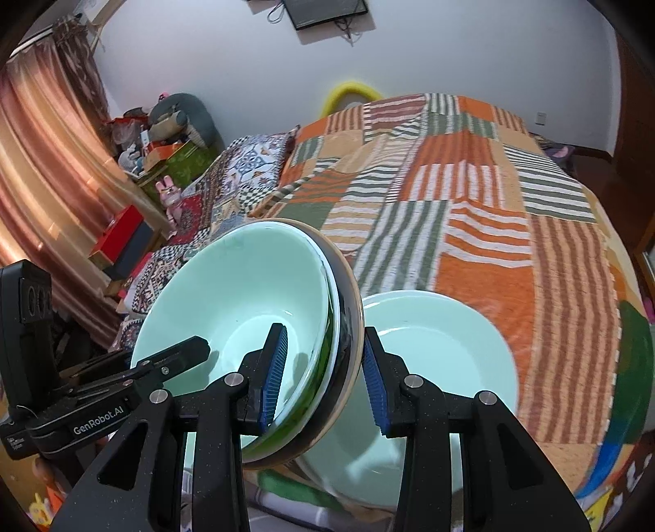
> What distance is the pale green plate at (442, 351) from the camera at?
18.2 centimeters
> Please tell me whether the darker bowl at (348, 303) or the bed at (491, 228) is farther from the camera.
the bed
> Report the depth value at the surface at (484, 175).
30.3 centimeters
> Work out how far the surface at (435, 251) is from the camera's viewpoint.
25.8 centimeters
